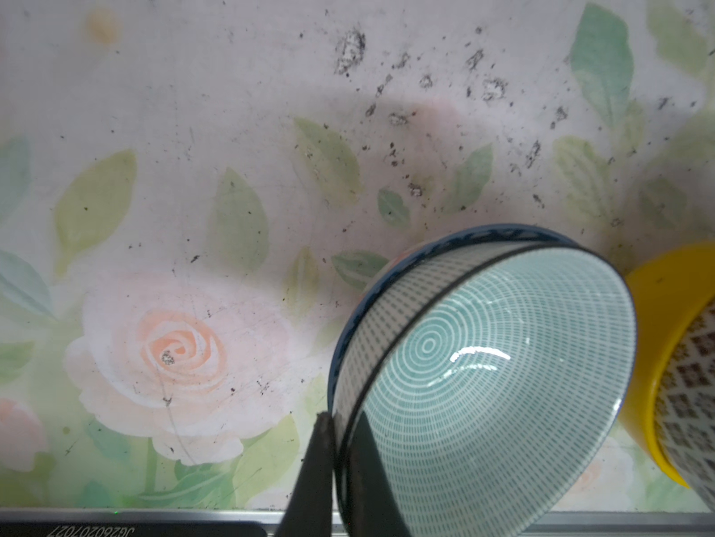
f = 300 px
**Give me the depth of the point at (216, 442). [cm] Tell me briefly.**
Measured from the camera, the point at (216, 442) is 17 centimeters away.

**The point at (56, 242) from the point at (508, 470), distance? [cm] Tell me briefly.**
Straight-line distance, the point at (56, 242) to the point at (508, 470): 22 centimeters.

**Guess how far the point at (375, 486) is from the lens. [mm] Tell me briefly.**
Relative to the camera, the point at (375, 486) sits at a depth of 67 millimeters.

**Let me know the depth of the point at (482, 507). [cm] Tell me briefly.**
From the viewpoint of this photo, the point at (482, 507) is 13 centimeters away.

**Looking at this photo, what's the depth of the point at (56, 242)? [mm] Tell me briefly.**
In this image, the depth of the point at (56, 242) is roughly 133 millimeters.

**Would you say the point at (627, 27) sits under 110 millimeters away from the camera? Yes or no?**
No

